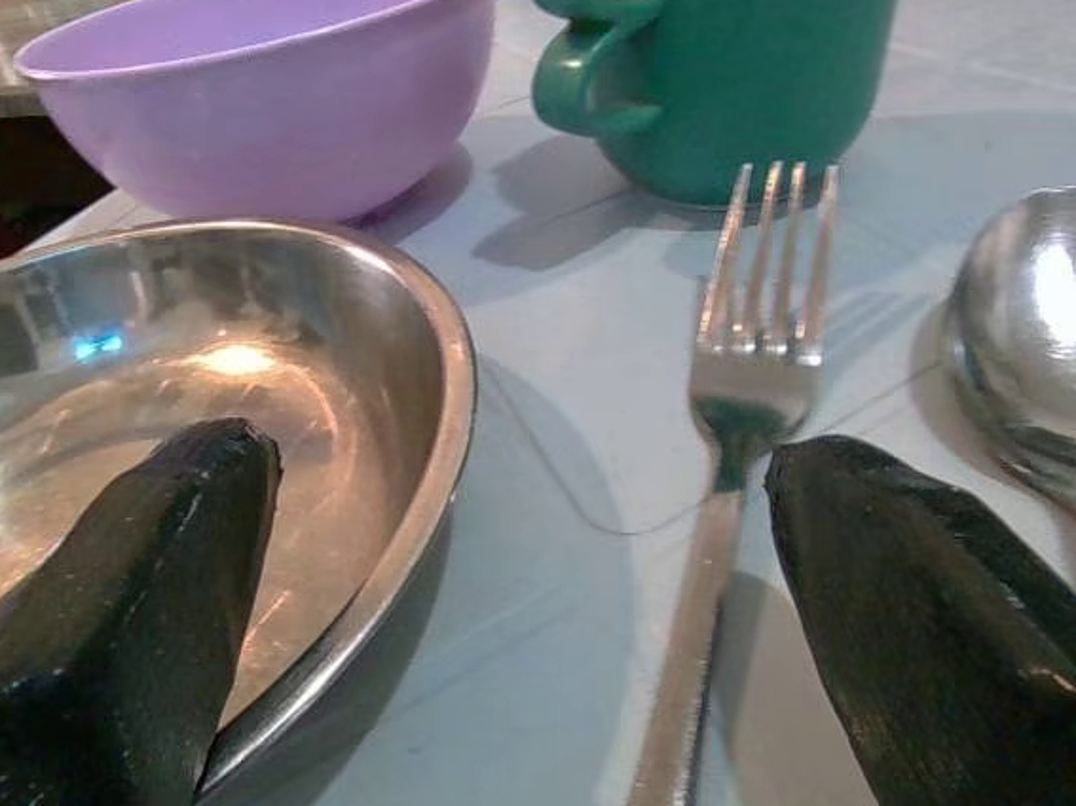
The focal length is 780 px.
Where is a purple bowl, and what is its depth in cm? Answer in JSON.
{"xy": [243, 93], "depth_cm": 18.2}
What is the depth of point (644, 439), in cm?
14.4
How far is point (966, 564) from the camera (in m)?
0.066
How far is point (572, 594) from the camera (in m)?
0.121
